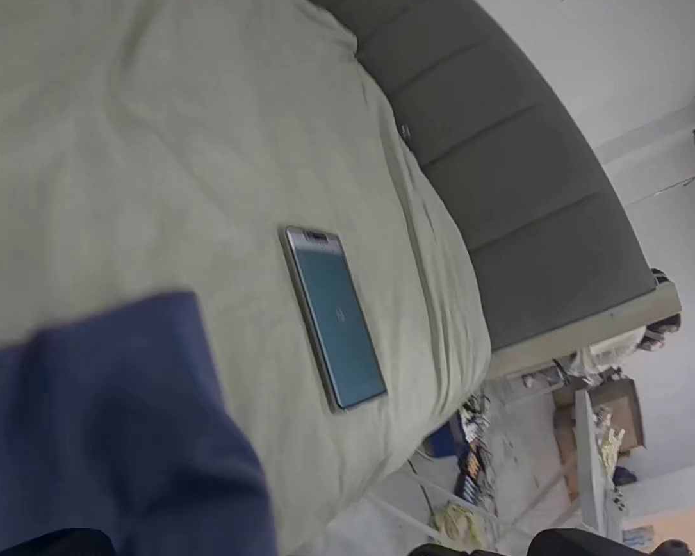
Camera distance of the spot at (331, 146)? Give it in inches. about 17.5 inches
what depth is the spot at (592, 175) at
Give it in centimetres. about 46.7 centimetres
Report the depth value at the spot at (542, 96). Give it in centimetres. about 49.7 centimetres
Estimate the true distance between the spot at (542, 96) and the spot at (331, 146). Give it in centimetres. about 35.8 centimetres
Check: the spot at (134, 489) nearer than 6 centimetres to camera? no
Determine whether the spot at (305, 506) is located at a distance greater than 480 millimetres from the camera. no
